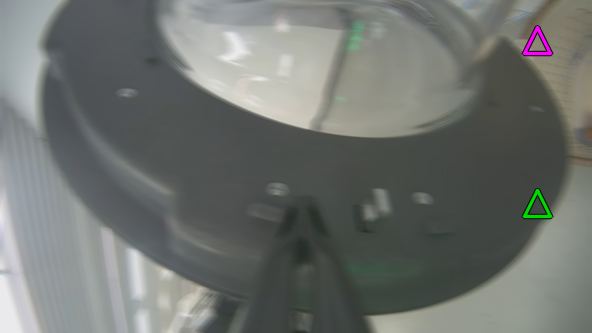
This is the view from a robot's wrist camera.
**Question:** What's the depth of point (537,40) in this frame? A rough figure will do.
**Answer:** About 317 mm from the camera.

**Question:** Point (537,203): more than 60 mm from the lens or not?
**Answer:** Yes

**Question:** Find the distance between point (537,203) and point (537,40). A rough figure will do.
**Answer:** Estimated: 358 mm.

